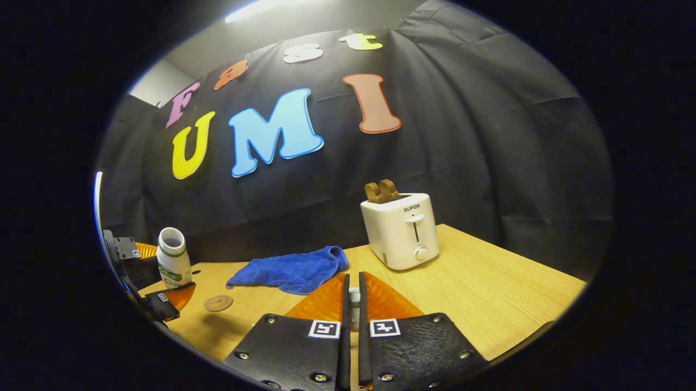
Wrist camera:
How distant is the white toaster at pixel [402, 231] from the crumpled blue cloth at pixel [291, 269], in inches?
12
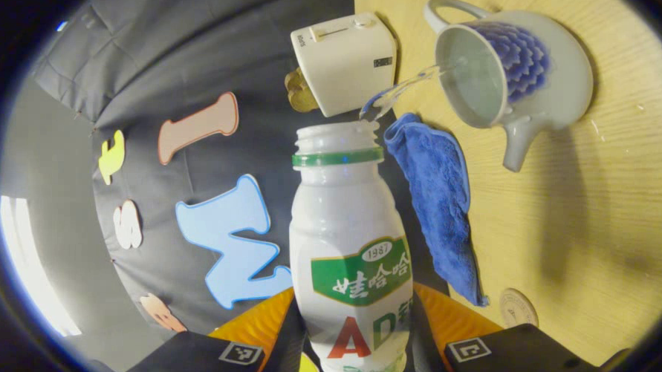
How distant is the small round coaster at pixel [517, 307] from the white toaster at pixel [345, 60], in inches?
18
